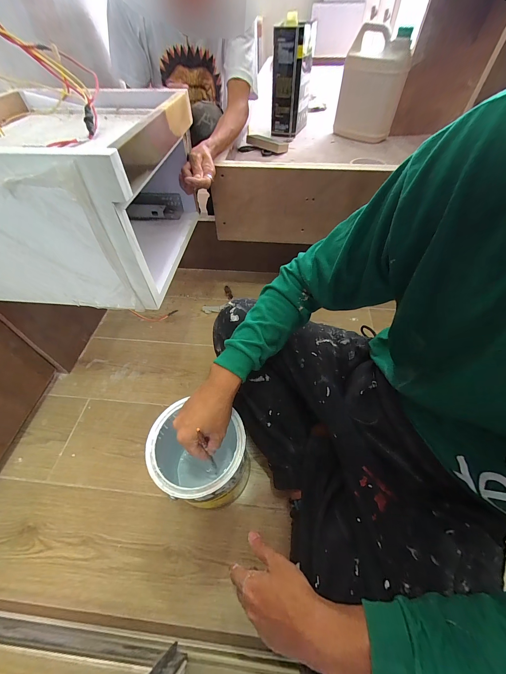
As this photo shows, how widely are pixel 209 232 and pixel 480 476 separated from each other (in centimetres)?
88.6

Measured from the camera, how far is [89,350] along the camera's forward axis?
0.806m

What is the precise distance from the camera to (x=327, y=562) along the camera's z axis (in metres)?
0.363

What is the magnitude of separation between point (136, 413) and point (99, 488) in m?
0.175

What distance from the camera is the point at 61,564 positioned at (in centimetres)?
49.8

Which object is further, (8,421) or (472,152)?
(8,421)

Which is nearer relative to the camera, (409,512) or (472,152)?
(472,152)

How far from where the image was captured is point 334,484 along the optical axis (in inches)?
17.29

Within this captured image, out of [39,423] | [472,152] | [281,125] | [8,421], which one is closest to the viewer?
[472,152]

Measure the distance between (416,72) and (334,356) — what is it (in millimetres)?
793

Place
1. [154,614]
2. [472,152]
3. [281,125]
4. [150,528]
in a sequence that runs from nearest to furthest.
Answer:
[472,152] → [154,614] → [150,528] → [281,125]

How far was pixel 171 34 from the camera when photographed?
0.618 metres

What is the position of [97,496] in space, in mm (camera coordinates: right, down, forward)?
(-333, 343, 565)

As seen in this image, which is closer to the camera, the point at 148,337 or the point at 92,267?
the point at 92,267

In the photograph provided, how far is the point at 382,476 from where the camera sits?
16.33 inches

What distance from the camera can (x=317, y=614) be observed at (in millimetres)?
273

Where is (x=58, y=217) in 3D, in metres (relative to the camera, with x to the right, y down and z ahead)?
(-0.263, -0.162, 0.357)

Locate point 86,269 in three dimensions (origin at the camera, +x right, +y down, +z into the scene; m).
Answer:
(-0.270, -0.110, 0.428)

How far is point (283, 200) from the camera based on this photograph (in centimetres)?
68.3

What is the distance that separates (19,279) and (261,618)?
614mm

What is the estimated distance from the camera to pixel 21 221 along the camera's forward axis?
1.205 ft

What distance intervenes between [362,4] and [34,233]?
6.691 feet

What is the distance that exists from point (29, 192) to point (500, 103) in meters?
0.472
